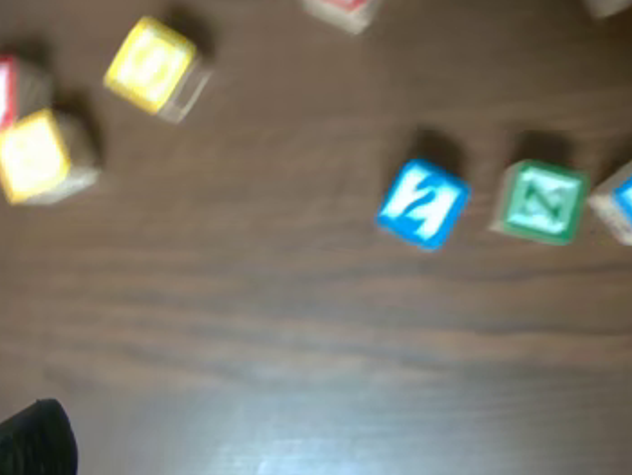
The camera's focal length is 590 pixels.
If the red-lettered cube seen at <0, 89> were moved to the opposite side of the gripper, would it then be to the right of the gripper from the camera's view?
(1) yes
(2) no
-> 1
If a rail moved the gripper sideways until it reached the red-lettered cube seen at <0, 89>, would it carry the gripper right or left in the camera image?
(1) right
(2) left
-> 2
